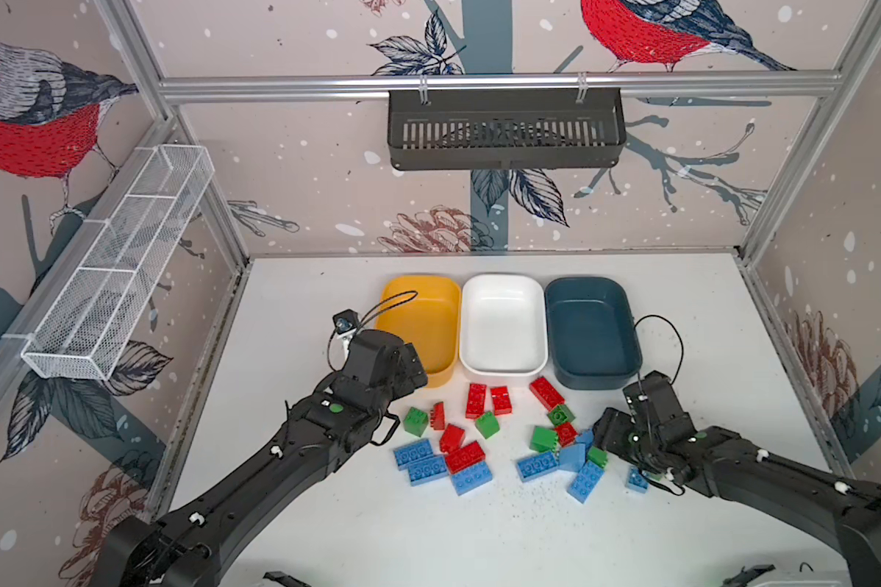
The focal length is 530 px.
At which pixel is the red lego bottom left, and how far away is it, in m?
(470, 454), 0.908 m
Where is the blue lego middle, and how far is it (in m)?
(532, 467), 0.892 m
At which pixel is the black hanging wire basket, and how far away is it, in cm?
(444, 129), 108.2 cm
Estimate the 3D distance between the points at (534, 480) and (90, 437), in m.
0.689
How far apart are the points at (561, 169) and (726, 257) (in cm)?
46.1
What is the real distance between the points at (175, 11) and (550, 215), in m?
0.796
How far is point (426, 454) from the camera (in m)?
0.913
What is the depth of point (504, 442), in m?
0.941
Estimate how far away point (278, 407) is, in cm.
98.7
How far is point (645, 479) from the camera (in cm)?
77.2
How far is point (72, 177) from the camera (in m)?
0.775
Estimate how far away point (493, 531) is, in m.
0.847
